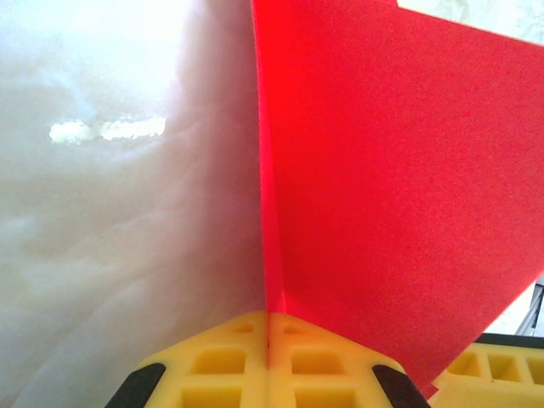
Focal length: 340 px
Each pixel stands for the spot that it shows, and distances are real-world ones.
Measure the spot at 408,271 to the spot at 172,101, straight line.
Approximately 73 millimeters.
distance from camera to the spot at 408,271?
Approximately 89 millimeters.
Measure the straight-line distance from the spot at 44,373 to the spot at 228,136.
Approximately 63 millimeters.
